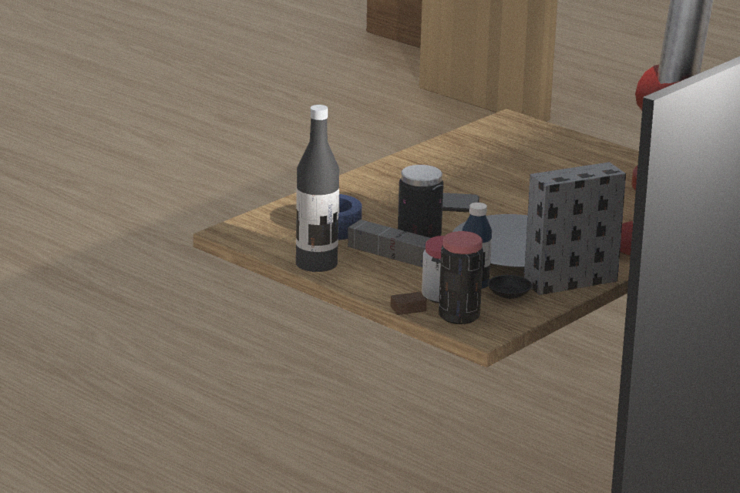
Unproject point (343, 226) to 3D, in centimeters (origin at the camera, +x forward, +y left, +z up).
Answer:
(400.9, 4.9, 3.7)

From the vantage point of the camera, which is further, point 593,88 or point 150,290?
point 593,88

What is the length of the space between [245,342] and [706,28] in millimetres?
1623

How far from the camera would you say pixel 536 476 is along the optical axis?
4722mm

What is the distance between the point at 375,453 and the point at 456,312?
3.838 feet

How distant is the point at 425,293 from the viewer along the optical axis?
3.783 meters

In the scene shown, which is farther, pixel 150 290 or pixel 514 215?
pixel 150 290

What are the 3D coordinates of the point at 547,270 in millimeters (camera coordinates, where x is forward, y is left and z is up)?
(3805, -313, -43)

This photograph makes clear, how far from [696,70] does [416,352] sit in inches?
53.18

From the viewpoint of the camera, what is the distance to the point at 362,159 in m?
6.398

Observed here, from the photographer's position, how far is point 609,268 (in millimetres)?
3860

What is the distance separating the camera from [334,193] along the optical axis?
12.600 ft

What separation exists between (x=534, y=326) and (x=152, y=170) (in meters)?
2.756

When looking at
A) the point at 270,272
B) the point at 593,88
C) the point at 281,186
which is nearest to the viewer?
the point at 270,272

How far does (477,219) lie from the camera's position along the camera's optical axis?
3793 mm

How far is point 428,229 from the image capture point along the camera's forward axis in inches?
157.39

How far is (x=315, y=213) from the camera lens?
12.596 feet
